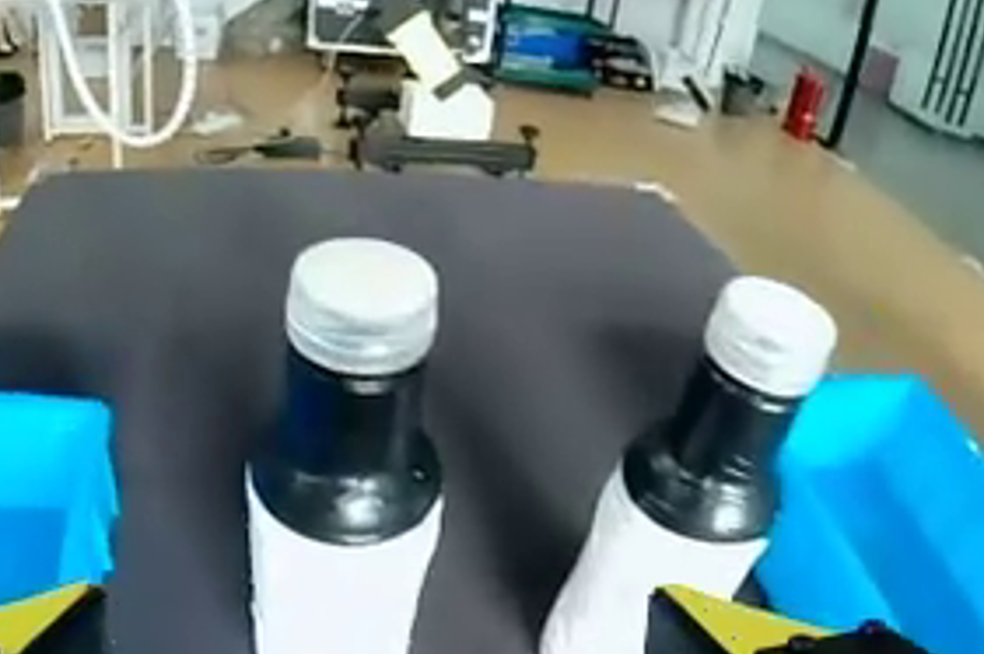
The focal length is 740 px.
(1) The bottle at (688, 501) vs the cap at (362, 292), which is nearer the lens?
A: the cap
B: the bottle
Solution: A
(2) The cap at (362, 292): how wide?
A: 7.6 centimeters
B: 3.8 centimeters
Solution: B
